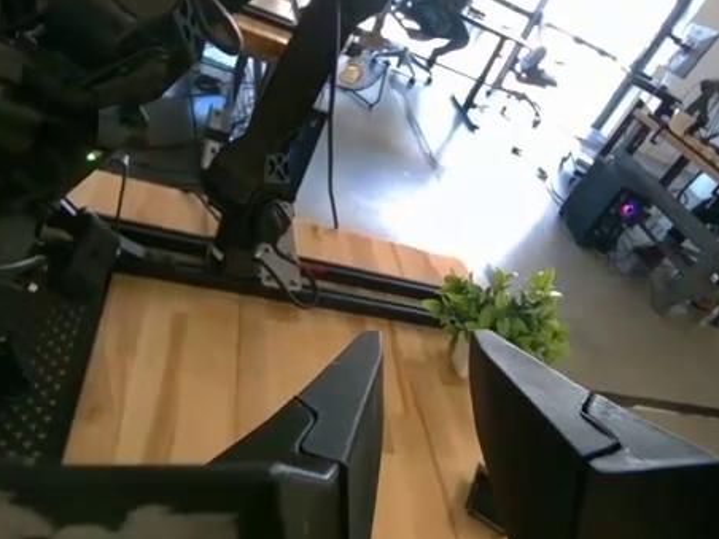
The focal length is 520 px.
**Question:** whats closer to the camera the spot at pixel (50, 24) or the spot at pixel (325, 174)
**Answer:** spot at pixel (50, 24)

**Question:** For the log: distance between the spot at pixel (380, 186) and the spot at pixel (325, 174)? Report lengths in metres. Leave out the unit.
**Answer:** 0.35

**Question:** the depth at the spot at pixel (380, 186)? Report lengths in metres. Leave out the unit.
**Answer:** 2.97

